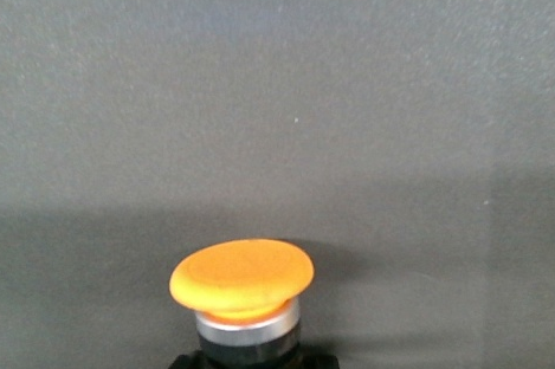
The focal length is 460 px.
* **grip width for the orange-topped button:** 4 cm.
